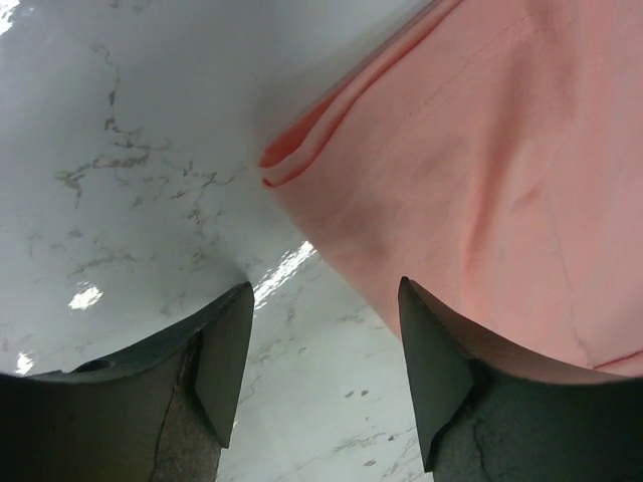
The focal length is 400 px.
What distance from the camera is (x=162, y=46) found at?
0.332ft

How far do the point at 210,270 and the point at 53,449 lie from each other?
9.5 centimetres

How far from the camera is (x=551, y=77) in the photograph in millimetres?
171

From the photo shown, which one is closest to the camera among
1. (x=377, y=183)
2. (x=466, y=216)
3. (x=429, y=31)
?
(x=429, y=31)

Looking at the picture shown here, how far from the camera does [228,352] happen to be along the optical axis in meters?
0.112

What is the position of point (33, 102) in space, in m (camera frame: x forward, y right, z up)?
(0.095, -0.071, 0.034)

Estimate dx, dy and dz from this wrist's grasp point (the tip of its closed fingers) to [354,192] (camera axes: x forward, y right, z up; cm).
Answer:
(0.2, 1.2, 3.8)

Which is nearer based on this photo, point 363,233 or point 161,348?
point 161,348

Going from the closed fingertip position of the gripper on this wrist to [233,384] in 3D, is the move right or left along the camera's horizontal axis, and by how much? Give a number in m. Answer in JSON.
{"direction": "left", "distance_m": 0.027}

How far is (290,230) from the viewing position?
0.147 meters

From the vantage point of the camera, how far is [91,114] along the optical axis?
0.332ft

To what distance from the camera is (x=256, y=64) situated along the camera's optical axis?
114 millimetres

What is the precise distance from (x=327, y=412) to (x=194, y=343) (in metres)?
0.153

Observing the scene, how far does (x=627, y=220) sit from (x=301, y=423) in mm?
259

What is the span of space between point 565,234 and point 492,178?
3.69 inches

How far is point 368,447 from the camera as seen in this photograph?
0.262 meters

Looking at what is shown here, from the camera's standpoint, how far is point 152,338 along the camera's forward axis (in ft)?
0.297

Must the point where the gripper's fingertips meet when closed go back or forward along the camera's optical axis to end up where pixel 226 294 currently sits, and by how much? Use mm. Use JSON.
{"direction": "back", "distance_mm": 23}

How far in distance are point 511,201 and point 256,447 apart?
18.4cm

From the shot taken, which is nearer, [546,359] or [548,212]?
[546,359]

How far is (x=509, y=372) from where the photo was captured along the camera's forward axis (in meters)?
0.067

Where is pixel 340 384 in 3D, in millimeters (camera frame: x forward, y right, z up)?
(211, 7, -76)

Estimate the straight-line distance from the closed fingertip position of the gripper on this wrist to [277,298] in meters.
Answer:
0.022

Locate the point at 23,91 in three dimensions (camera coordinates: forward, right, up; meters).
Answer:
(0.093, -0.072, 0.036)

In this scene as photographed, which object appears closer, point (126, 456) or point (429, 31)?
point (126, 456)

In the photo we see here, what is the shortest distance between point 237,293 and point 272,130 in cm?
5.4

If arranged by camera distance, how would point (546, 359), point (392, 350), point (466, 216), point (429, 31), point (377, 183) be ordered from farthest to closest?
point (392, 350) > point (466, 216) > point (377, 183) > point (429, 31) > point (546, 359)
